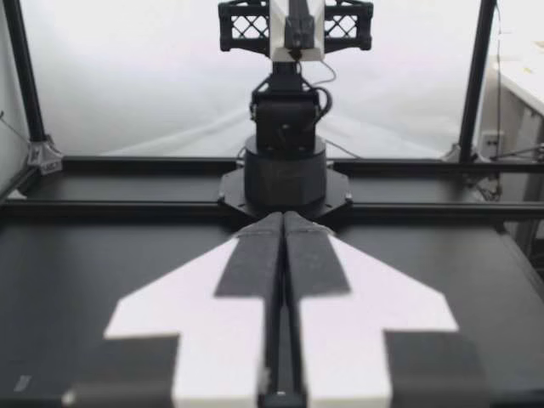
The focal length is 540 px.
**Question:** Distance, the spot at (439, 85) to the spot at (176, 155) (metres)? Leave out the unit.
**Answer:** 0.521

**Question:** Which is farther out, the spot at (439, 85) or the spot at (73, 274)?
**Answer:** spot at (439, 85)

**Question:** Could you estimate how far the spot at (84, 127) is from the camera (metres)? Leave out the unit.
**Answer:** 1.045

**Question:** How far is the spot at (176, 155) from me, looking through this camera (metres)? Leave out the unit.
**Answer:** 1.052

